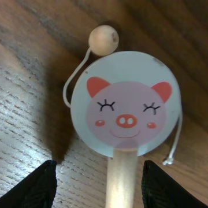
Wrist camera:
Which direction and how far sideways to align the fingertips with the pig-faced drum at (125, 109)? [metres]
Right by 0.014 metres.

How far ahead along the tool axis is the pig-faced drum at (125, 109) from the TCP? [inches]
Approx. 0.2 inches.

